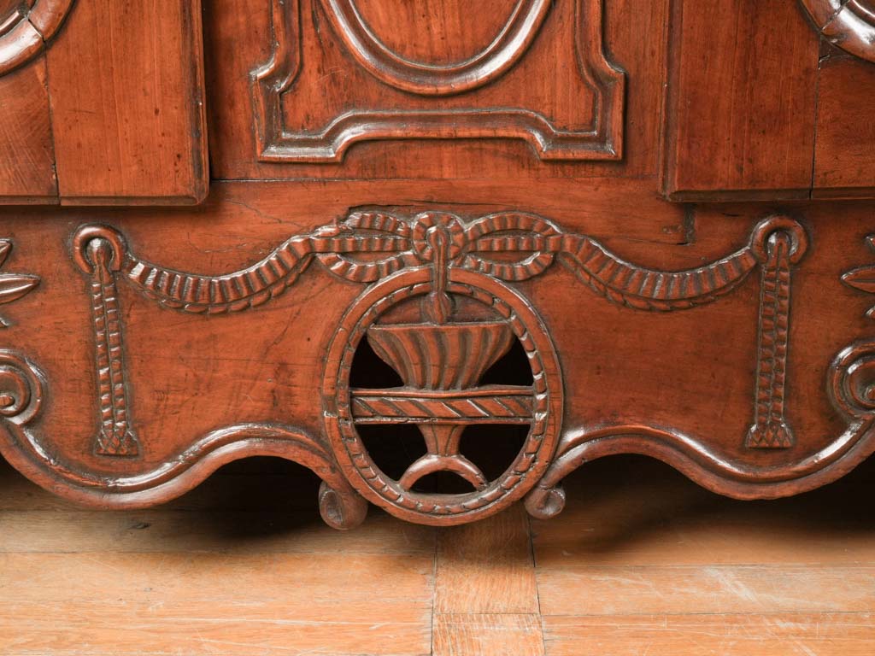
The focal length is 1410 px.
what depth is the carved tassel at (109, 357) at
113.9 cm
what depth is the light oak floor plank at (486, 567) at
121.6 cm
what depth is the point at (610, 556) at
122.9 cm
